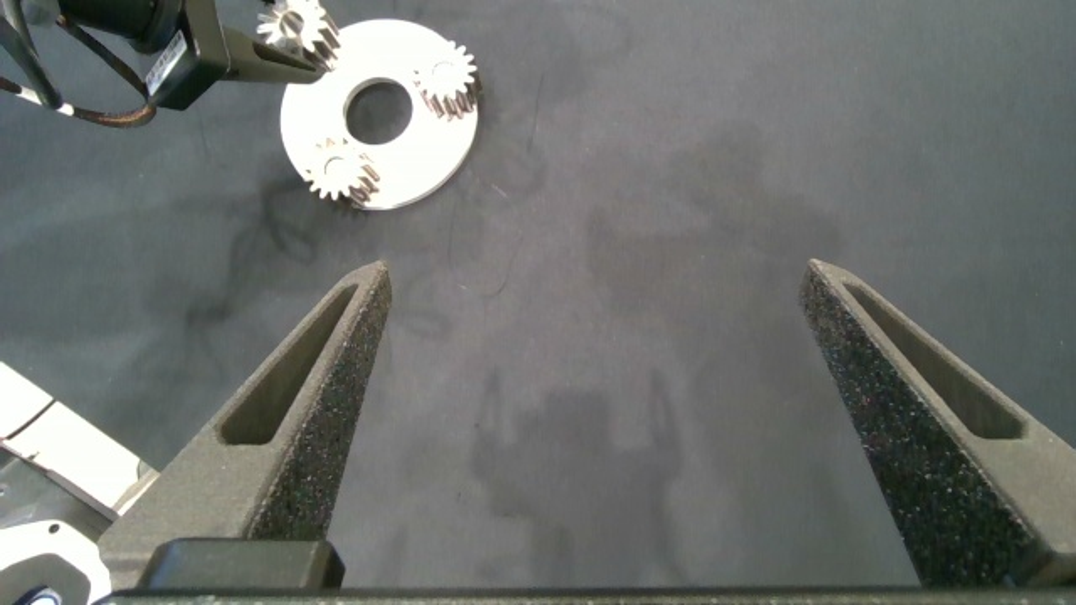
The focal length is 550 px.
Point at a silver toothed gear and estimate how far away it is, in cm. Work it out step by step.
Location: (342, 175)
Edges: (313, 155), (372, 196)
Apparent span = √((372 − 313)² + (196 − 155)²) = 72 px
Physical span ≈ 4.6 cm
Depth = focal length × physical span / apparent span = 550 × 4.6 / 72 = 35.1 cm
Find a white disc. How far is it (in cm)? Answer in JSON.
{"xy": [387, 47], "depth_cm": 38.1}
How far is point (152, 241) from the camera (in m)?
0.381
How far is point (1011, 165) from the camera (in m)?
0.357
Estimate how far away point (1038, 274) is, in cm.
34.7
